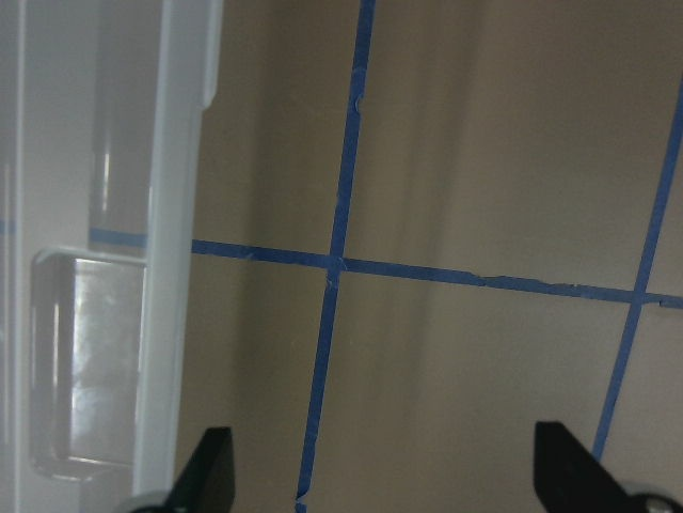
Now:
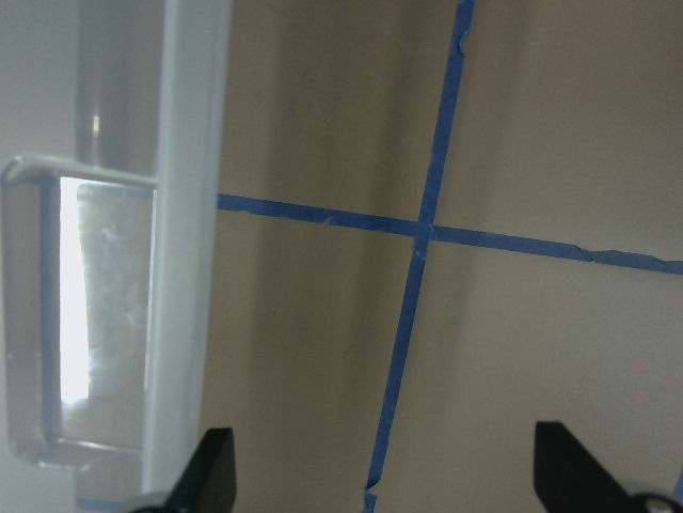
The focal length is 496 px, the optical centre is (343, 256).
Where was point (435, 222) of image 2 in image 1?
[345, 255]
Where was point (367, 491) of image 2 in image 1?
[297, 500]
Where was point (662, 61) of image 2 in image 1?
[529, 115]
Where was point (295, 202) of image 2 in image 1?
[219, 241]
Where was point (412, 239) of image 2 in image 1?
[325, 271]
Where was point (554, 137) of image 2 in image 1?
[442, 180]
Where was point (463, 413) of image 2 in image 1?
[381, 425]
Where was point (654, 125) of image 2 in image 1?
[528, 168]
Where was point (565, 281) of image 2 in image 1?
[462, 304]
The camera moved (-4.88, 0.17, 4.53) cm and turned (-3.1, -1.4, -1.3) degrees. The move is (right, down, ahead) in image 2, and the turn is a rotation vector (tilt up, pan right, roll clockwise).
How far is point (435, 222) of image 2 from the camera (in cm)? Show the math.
Same point in image 1: (345, 255)
Lens distortion: small
Corrected for the turn = (345, 255) rotated by (3.1, 1.4, 1.3) degrees = (357, 228)
Shift in x = 357 - 435 = -78 px
Pixels from centre = 357 - 343 = 14 px
Depth = (focal length · move right - pixels from centre · move ahead) / shift = (496 · (-4.88) - 14 · 4.53) / (-78) = (-2420.48 - 63.42) / (-78) = -2483.9 / (-78) = 31.8 cm
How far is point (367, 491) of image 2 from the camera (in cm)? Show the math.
Same point in image 1: (297, 500)
Lens distortion: small
Corrected for the turn = (297, 500) rotated by (3.1, 1.4, 1.3) degrees = (305, 466)
Shift in x = 305 - 367 = -62 px
Pixels from centre = 305 - 343 = -38 px
Depth = (focal length · move right - pixels from centre · move ahead) / shift = (496 · (-4.88) - (-38) · 4.53) / (-62) = (-2420.48 - (-172.14)) / (-62) = -2248.34 / (-62) = 36.3 cm
